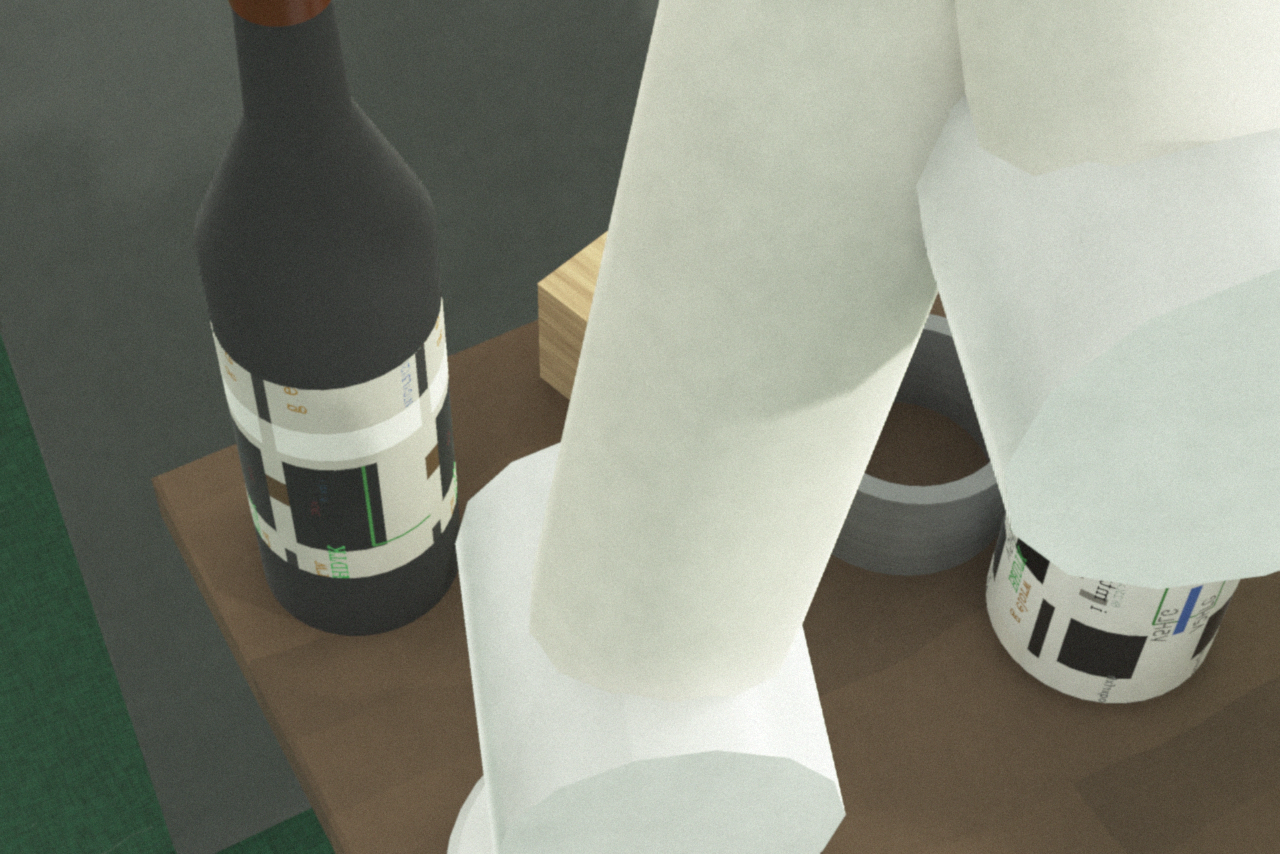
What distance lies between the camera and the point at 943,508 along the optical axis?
802 millimetres

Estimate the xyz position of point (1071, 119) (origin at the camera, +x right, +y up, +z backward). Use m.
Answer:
(0.073, 0.052, -0.367)

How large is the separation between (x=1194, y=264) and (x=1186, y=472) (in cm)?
5.1

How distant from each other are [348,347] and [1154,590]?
0.926ft

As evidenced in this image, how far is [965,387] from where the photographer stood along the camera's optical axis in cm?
86.2

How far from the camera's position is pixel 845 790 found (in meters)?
0.781

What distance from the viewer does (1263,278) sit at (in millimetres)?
346

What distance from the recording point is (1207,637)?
0.783 metres

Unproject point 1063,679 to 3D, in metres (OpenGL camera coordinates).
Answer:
(0.154, -0.092, -0.794)

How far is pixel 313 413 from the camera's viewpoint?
0.705 m

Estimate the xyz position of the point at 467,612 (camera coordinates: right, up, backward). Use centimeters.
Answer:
(-5.0, -5.3, -62.8)

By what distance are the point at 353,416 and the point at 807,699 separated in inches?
7.80

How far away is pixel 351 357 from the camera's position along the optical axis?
26.97 inches

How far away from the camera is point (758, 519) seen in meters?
0.501

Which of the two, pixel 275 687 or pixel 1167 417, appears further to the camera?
pixel 275 687

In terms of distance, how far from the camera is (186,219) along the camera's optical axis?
3.708 ft

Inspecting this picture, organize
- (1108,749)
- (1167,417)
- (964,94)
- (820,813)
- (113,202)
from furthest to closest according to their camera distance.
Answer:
(113,202)
(1108,749)
(820,813)
(964,94)
(1167,417)

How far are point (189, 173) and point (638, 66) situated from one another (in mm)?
266

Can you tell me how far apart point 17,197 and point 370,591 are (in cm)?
37.9

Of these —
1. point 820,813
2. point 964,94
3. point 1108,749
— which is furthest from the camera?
point 1108,749

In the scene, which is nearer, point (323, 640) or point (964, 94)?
point (964, 94)
